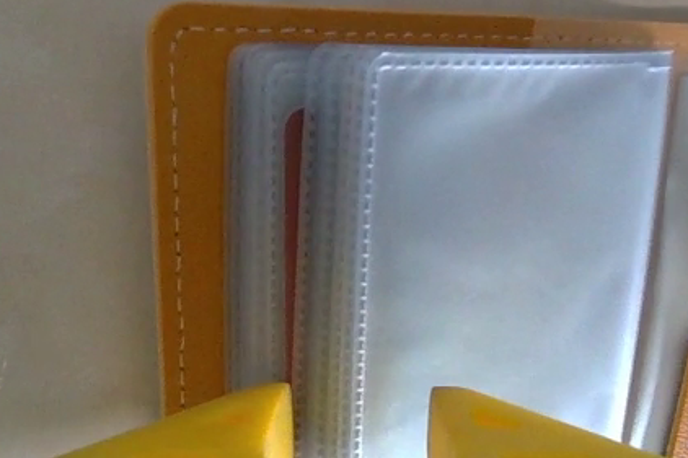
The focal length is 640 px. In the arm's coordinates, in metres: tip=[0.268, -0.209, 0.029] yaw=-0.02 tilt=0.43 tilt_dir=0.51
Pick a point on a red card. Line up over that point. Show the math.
Red card: at (289, 259)
Going straight down, the gripper lands at: (358, 412)
Gap right in the picture ≈ -0.009 m
Gap up in the picture ≈ 0.024 m
Picture right, in the arm's axes = (cos(yaw), sin(yaw)) = (cos(-0.02), sin(-0.02)) = (1.000, -0.020)
Picture up, in the arm's axes = (-sin(yaw), cos(yaw)) = (0.020, 1.000)
Move = gap right × picture right + gap up × picture up = -0.009 × (1.000, -0.020) + 0.024 × (0.020, 1.000) = (-0.009, 0.024) m
Target = tip + move = (0.268, -0.209) + (-0.009, 0.024) = (0.259, -0.185) m
Length of the move = √((-0.009)² + 0.024²) = 0.026 m
Lined up before the move (within 0.02 m)? 0.026 ≥ 0.02, so no
